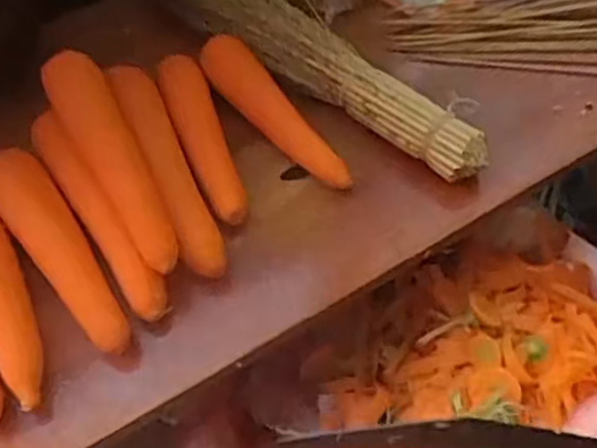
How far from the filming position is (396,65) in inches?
25.67

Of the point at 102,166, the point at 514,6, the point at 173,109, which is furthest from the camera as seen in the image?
the point at 514,6

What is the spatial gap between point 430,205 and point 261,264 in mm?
136

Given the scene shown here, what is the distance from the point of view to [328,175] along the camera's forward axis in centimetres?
56.4

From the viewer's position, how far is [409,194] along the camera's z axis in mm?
567

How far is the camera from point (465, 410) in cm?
54.9

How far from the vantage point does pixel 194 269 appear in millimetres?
534

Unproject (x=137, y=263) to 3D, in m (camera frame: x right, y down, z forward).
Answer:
(-0.111, 0.027, 0.514)

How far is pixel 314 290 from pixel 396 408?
0.116m

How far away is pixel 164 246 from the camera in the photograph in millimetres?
516

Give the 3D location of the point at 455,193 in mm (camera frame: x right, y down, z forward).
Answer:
(120, -23, 564)

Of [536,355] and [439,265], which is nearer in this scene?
[536,355]

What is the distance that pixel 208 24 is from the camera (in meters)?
0.641

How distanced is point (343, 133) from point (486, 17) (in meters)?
0.188

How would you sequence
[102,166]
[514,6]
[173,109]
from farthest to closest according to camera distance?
[514,6] > [173,109] > [102,166]

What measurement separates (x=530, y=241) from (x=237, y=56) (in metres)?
0.302

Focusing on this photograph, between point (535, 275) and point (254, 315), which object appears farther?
point (535, 275)

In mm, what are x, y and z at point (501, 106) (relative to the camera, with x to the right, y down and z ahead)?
(170, -99, 619)

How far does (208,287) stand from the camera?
53.8 cm

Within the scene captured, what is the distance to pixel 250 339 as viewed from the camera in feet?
1.716

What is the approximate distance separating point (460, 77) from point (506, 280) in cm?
18.5

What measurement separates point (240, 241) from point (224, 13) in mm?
201
